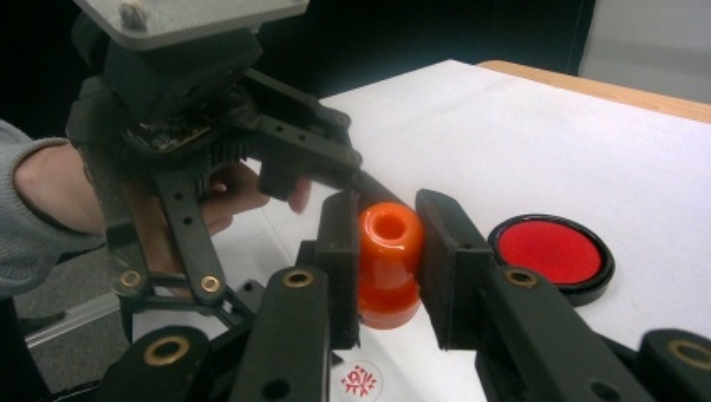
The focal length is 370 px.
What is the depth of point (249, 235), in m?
0.290
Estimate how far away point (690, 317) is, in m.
0.187
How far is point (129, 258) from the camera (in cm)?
11.1
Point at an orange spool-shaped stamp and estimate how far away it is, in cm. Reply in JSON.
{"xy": [391, 225], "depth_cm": 9.4}
